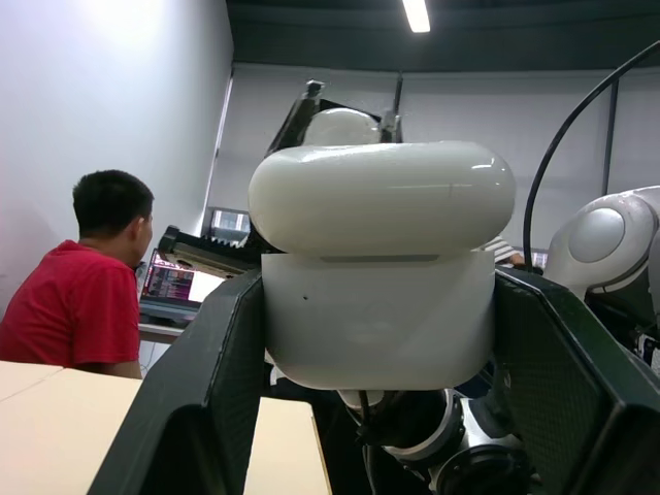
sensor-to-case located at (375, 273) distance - 8.7 cm
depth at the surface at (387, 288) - 8.7 cm
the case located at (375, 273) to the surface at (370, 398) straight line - 18.4 cm
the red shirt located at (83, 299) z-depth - 90.5 cm
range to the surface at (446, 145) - 8.0 cm
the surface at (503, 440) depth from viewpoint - 27.4 cm
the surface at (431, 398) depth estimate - 25.4 cm
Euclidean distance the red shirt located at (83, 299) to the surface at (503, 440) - 91.6 cm
